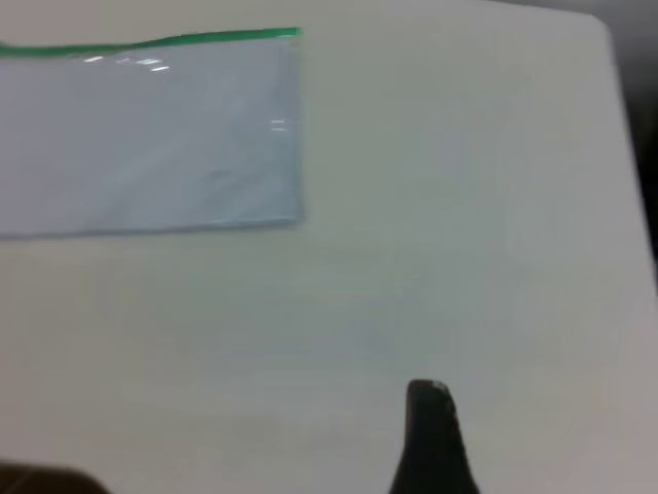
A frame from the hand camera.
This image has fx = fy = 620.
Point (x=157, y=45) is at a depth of 26 inches.
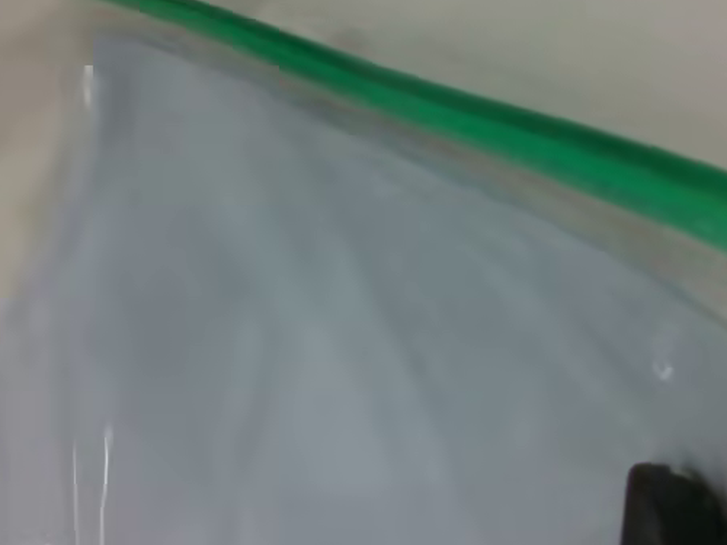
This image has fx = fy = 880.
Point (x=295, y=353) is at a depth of 10 inches.
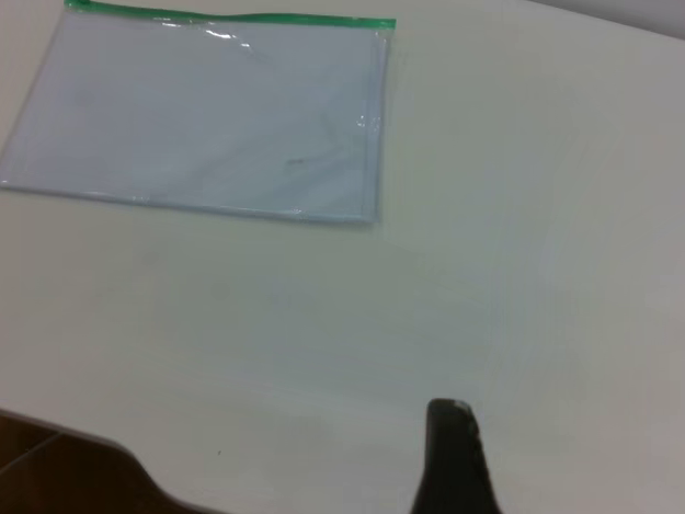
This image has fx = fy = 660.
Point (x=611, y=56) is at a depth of 27 inches.
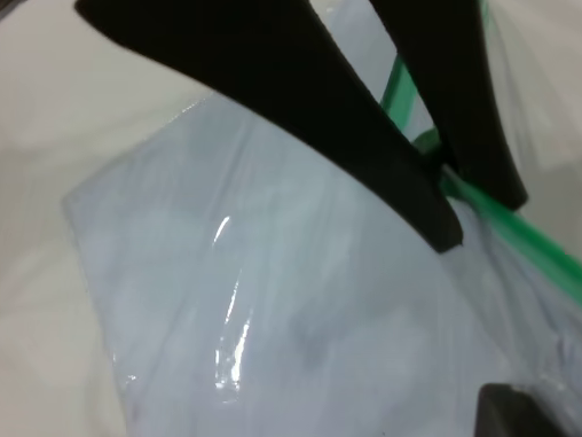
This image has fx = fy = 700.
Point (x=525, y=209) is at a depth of 11 inches.
